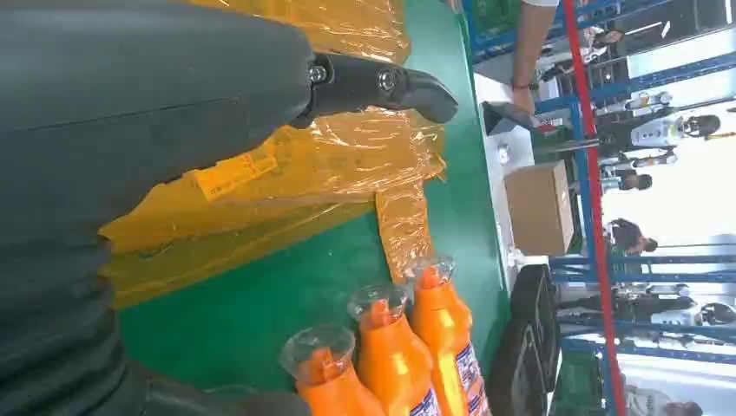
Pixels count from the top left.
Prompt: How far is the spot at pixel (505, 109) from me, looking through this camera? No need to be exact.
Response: Roughly 84 cm.

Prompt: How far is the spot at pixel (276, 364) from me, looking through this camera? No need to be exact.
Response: Roughly 32 cm.

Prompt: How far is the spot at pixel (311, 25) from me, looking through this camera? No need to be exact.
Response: Roughly 38 cm.

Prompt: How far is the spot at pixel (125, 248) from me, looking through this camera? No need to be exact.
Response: Roughly 23 cm.

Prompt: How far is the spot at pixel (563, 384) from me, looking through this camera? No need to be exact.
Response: Roughly 227 cm.

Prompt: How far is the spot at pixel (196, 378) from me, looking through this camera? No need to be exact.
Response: Roughly 26 cm.

